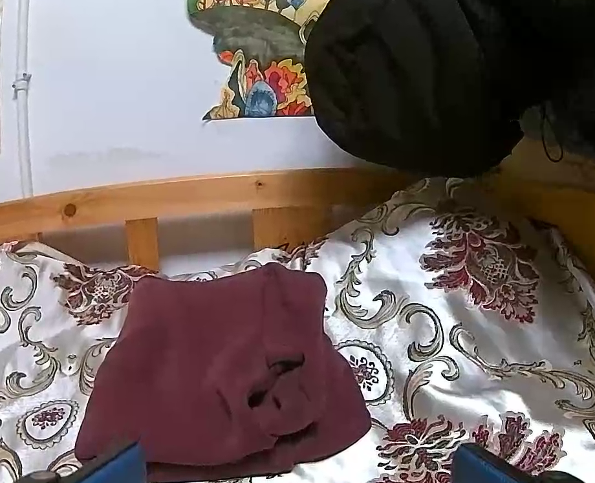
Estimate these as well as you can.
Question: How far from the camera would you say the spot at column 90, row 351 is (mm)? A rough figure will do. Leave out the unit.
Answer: 499

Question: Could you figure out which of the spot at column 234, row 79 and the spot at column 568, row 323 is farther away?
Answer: spot at column 234, row 79

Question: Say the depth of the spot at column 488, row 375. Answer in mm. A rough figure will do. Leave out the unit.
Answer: 396

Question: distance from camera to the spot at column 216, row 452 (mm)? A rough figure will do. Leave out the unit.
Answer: 340

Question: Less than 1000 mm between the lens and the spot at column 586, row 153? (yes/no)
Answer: yes

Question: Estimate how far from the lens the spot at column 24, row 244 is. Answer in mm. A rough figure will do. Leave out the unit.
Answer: 643

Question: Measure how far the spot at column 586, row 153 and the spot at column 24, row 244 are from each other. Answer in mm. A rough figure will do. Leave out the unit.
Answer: 746

